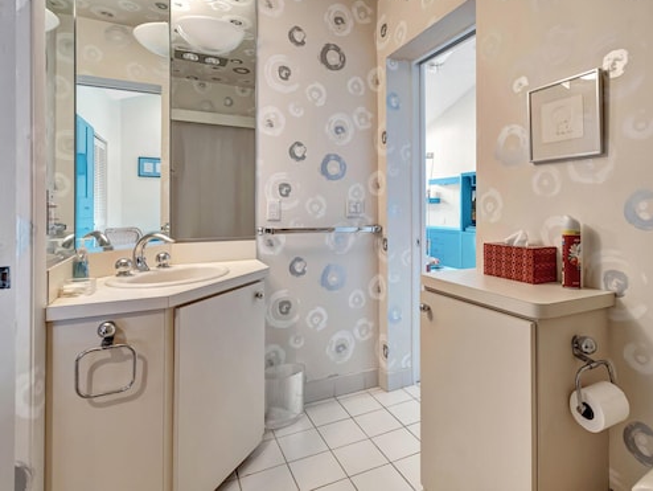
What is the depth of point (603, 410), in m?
0.94
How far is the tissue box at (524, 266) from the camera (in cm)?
120.4
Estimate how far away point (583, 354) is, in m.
1.00
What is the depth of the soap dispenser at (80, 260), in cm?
137.5
